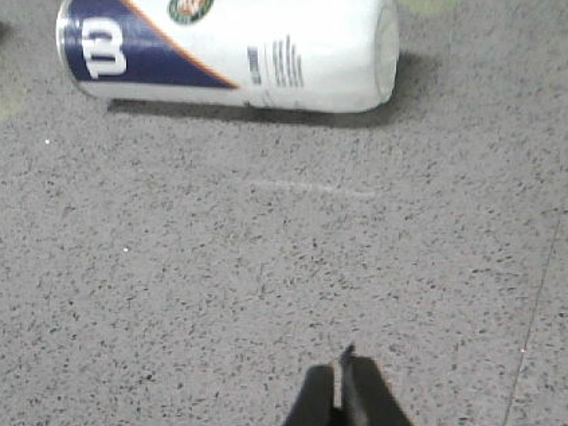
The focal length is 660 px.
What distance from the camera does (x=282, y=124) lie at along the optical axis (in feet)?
1.373

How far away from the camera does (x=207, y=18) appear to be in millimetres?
380

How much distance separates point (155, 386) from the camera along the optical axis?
0.312 metres

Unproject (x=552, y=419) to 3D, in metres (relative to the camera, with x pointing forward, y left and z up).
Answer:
(0.252, -0.106, -0.082)

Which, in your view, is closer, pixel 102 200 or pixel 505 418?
pixel 505 418

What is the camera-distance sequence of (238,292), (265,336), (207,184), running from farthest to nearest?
(207,184)
(238,292)
(265,336)

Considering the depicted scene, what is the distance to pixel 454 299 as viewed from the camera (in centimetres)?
30.1

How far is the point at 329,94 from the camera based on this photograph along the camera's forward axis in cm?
37.1

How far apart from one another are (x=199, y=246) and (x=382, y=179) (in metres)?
0.108

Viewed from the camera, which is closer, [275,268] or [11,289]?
[275,268]

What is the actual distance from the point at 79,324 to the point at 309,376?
0.268 metres

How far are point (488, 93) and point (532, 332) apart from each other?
0.168 meters

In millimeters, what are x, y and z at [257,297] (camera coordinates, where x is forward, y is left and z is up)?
(331, 13, -43)

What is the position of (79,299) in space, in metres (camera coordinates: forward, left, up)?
(0.361, 0.108, -0.046)

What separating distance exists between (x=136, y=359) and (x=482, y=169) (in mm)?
204

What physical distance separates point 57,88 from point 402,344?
346mm

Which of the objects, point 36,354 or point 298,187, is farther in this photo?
point 298,187

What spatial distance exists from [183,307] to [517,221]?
175 millimetres

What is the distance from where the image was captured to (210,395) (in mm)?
300

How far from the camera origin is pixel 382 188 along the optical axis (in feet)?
1.184

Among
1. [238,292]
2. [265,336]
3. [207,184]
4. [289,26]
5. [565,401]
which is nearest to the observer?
[565,401]

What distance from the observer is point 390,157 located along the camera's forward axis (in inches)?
14.79

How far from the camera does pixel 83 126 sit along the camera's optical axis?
468 millimetres
